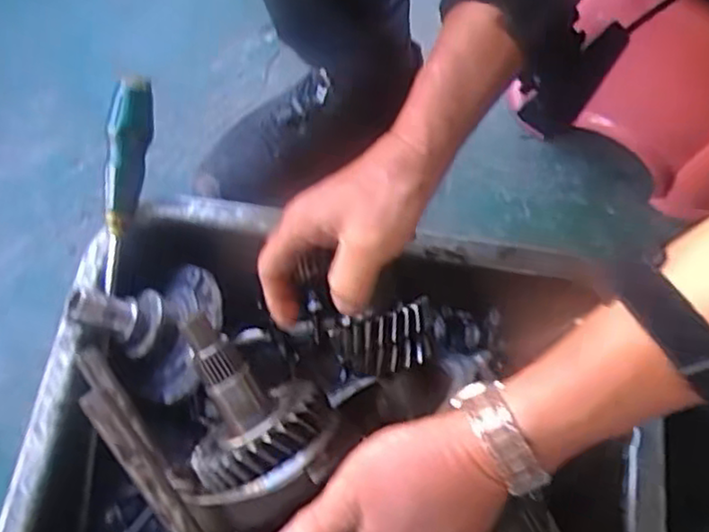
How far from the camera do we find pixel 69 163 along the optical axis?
66.6 cm

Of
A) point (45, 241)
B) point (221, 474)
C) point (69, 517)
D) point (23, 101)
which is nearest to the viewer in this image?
point (221, 474)

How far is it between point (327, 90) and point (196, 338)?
0.30 meters

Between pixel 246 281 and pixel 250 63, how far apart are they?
0.24 m

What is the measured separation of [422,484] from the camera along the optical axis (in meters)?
0.34

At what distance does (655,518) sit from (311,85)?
1.440ft

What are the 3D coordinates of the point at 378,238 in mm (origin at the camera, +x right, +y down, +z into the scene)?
(12, -15, 374)

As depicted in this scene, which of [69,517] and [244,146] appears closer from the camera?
[69,517]

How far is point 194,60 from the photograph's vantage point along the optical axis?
71.8cm

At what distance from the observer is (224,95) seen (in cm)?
70.8

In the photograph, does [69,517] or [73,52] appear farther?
[73,52]

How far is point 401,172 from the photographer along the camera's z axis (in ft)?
1.25

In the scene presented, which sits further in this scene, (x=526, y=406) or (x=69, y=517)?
(x=69, y=517)

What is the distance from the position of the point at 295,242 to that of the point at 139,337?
7.09 inches

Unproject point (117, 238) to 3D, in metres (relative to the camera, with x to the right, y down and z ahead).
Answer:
(-0.186, -0.022, 0.512)

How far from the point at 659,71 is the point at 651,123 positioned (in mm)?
54

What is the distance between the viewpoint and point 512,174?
689mm

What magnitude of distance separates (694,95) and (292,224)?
0.38 m

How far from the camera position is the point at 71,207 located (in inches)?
25.65

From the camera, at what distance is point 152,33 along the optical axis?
0.74 m

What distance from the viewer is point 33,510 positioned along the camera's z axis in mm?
449

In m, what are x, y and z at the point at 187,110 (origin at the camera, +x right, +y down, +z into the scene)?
(-0.175, -0.163, 0.692)

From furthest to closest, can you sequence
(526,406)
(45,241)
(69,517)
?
(45,241)
(69,517)
(526,406)
